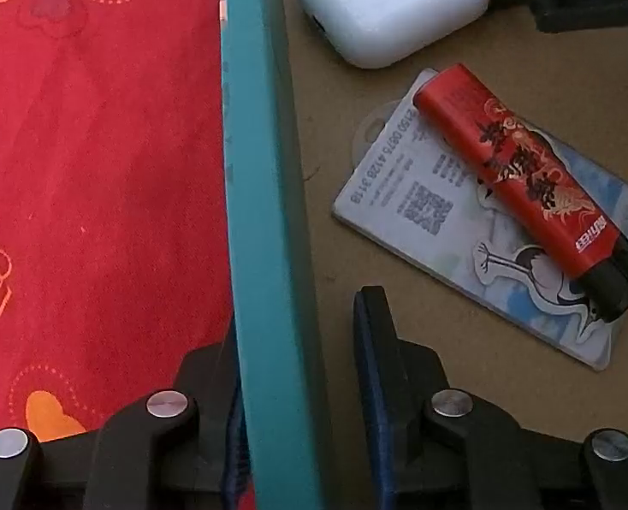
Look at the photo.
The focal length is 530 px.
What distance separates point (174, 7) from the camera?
Approximately 6.5 inches.
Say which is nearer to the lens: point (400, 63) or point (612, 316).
Point (612, 316) is nearer the lens.
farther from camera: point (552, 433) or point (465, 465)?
Looks like point (552, 433).
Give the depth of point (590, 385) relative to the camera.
Somewhere near 5.1 inches.
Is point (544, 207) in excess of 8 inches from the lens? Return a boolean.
false
